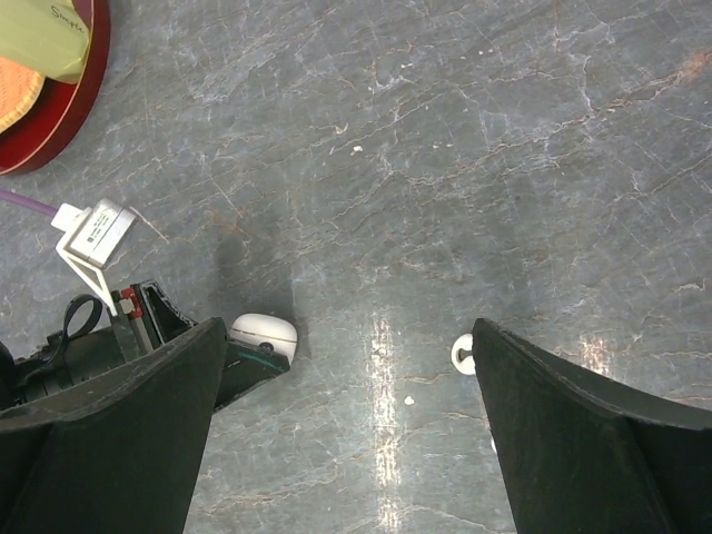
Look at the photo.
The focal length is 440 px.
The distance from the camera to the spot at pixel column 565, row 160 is 30 cm.
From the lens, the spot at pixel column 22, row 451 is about 6 cm away.
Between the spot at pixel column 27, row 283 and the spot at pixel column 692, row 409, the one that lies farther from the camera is the spot at pixel column 27, row 283.
